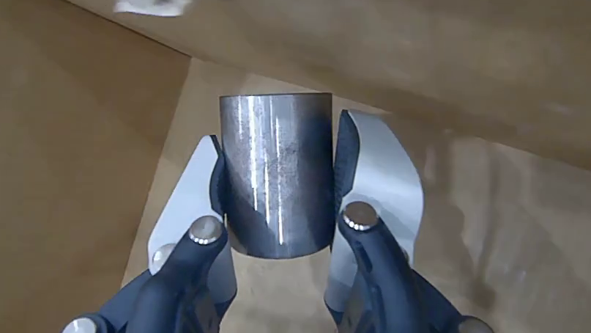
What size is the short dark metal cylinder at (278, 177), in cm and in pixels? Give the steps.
True size ≈ 4.6 cm
Edge pixels: (275, 95), (281, 257)
Size in the image = sqrt((281 - 275)^2 + (257 - 95)^2) = 162 px
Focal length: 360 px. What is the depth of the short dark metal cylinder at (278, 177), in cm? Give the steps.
Depth = focal length * true size / size in the image = 360 * 4.6 / 162 = 10.2 cm
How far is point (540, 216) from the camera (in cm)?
15.2
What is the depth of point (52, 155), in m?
0.19
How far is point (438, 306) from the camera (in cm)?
7.8
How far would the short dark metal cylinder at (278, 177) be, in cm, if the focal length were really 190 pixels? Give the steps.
Depth = focal length * true size / size in the image = 190 * 4.6 / 162 = 5.4 cm
